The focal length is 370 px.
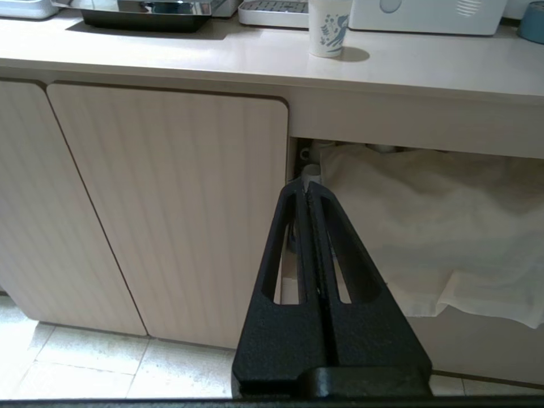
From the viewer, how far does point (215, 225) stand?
2.495 ft

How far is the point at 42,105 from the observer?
625 millimetres

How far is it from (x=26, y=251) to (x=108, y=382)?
44.5 cm

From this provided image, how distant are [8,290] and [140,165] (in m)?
0.738

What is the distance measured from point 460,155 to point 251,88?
22.58 inches

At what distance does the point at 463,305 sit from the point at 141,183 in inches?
29.19

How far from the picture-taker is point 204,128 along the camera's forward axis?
1.996ft

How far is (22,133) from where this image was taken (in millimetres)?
672

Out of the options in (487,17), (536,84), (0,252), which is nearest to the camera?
(536,84)

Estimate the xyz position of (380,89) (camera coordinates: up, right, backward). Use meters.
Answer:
(0.164, 0.156, -0.531)

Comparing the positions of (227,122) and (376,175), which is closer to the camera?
(227,122)

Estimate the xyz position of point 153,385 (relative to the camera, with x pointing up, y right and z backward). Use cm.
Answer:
(-52.4, -34.4, -106.1)

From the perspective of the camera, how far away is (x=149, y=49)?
0.615 metres

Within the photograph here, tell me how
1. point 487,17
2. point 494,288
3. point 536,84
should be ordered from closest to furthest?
point 536,84 → point 487,17 → point 494,288

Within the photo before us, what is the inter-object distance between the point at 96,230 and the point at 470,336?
942mm

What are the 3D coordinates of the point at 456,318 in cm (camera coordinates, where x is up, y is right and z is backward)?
(-27.5, 44.3, -87.9)

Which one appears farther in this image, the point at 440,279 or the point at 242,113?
the point at 440,279

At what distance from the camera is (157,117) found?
60.6 cm

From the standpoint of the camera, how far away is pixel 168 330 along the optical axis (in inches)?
43.06

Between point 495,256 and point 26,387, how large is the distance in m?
1.297

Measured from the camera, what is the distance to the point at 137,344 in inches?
45.24

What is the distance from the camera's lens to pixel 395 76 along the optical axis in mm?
544

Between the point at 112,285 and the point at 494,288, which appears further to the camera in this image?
the point at 112,285
